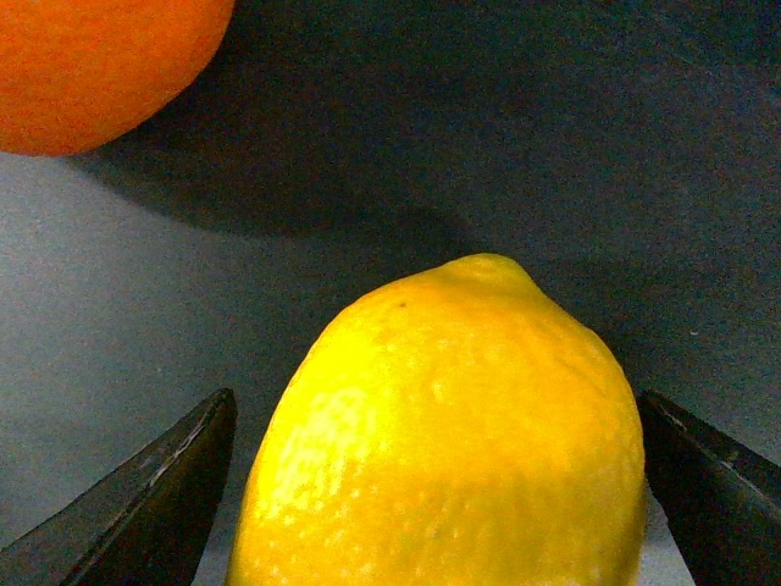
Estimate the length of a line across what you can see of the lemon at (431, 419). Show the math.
Real size ≈ 5.8 cm
Edge pixels: (271, 419), (640, 419)
Size in pixels = 640 - 271 = 369 px
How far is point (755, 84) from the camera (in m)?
0.12
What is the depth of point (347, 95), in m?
0.12
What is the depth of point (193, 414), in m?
0.09
